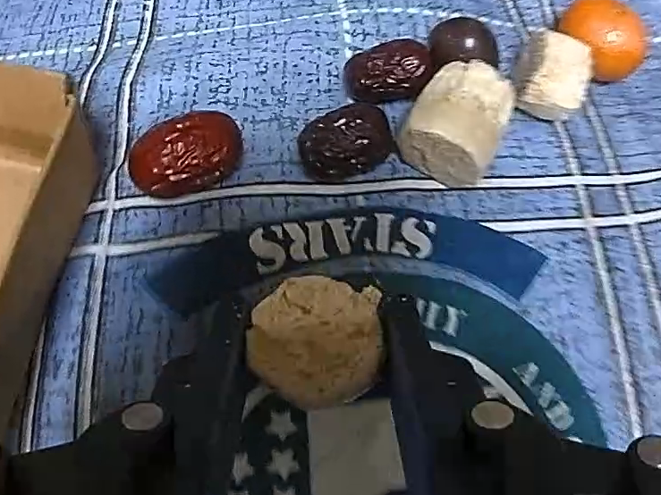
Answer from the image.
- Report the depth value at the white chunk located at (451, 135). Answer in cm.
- 13.9 cm
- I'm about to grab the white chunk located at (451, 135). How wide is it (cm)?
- 2.5 cm
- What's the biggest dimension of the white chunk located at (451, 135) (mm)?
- 36 mm
